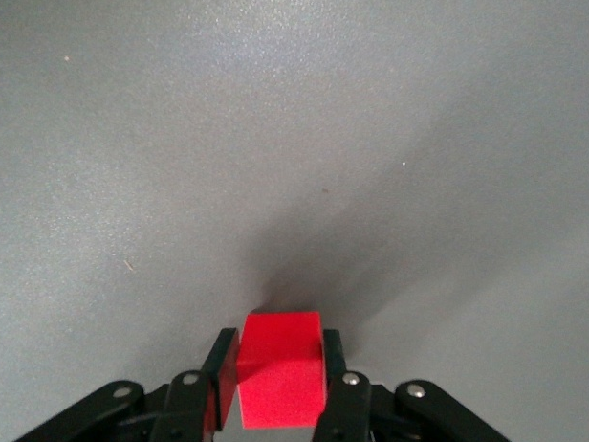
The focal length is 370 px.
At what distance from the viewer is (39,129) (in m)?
0.149

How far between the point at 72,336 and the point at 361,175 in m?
0.149

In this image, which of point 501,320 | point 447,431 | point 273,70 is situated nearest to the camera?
point 447,431

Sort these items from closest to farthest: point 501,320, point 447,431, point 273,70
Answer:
point 447,431 < point 273,70 < point 501,320

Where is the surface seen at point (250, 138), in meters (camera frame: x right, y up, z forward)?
(-0.019, 0.035, 0.156)

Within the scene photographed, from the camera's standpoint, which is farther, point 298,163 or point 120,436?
point 298,163

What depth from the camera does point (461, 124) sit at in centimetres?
16.2

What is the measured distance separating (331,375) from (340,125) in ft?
0.325

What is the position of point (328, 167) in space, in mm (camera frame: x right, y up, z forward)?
(15, 23, 161)

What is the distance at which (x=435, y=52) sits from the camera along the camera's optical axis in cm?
15.5

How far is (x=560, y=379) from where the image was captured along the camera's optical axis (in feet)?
0.626

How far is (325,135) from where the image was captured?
158 millimetres

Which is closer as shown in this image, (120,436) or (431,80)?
(120,436)

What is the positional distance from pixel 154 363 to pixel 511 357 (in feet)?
0.580

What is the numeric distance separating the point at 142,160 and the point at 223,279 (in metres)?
0.062

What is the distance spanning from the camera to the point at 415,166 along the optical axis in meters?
0.164

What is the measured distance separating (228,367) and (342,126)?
10.7 cm

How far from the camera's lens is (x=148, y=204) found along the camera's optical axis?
0.158 m

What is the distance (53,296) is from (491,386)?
0.711 feet

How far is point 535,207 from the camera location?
6.77 inches

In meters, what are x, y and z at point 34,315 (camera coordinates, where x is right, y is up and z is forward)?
(-0.115, -0.042, 0.163)

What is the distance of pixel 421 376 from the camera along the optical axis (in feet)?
0.603
